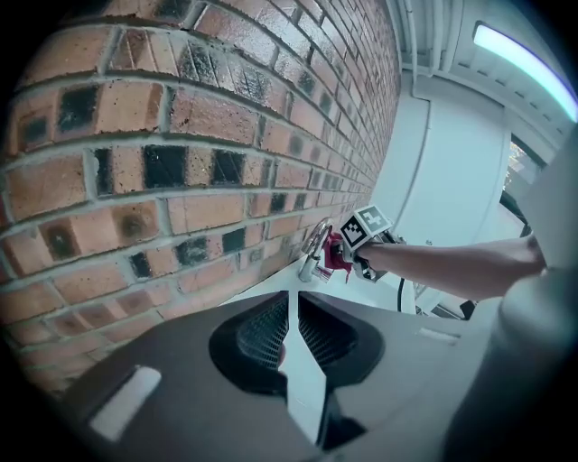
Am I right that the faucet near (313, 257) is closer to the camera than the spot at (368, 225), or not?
no
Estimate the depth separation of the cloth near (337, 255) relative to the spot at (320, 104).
5.7 inches
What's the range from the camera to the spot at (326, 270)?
16.5 inches
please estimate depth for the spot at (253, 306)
3.2 inches
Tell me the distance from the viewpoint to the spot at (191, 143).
4.5 inches
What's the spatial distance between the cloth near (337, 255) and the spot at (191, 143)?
15.1 inches
